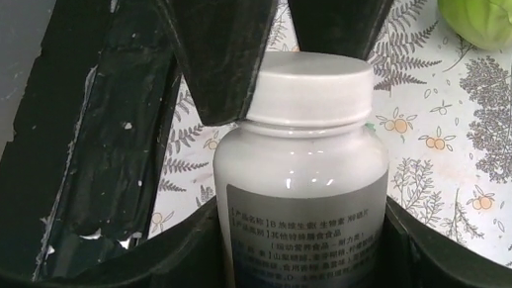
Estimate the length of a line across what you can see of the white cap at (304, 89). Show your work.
Actual size ≈ 3.0 cm
Edges: (256, 85), (372, 96)
Size in the image = √((372 − 256)² + (96 − 85)²) = 117 px
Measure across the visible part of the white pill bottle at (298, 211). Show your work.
Actual size ≈ 4.6 cm
Edges: (218, 211), (384, 211)
Size in the image = 384 − 218 = 166 px
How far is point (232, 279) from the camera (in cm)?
11.4
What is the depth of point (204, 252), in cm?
10.2
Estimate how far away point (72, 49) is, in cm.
34.8
